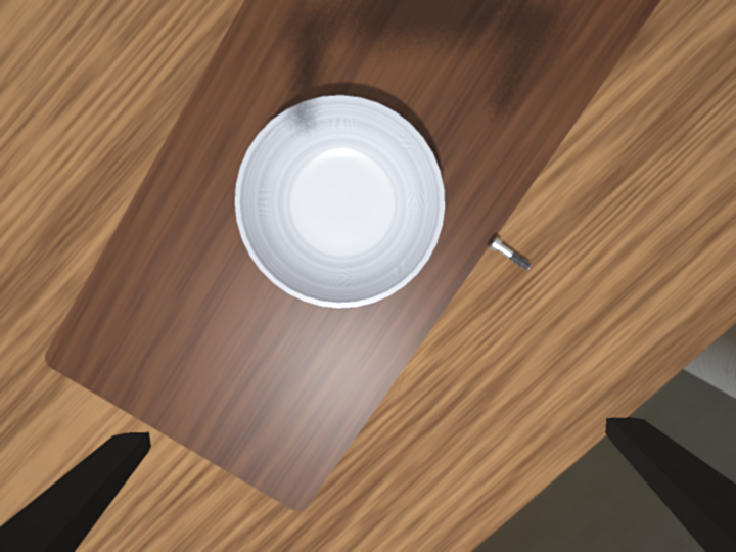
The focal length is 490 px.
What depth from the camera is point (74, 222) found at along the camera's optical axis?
13.28 inches

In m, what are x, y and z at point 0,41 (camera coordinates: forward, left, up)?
(0.318, 0.240, 0.153)

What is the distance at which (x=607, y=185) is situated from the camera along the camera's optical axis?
330 millimetres

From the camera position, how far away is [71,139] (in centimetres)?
32.8

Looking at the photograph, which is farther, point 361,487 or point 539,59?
point 361,487

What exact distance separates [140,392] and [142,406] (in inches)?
0.44

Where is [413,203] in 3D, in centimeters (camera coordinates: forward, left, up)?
(32.1, -3.0, 4.7)

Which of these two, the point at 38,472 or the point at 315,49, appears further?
the point at 38,472

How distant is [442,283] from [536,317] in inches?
2.81

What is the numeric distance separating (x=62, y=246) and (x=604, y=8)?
1.295 feet

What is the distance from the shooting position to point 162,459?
36.6 cm

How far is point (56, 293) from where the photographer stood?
34.6 cm

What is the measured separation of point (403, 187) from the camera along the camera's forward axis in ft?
1.061

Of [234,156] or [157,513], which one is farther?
[157,513]

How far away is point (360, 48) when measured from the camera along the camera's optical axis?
0.317 m

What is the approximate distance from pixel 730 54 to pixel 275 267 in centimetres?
32.5

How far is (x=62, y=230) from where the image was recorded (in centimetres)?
33.8
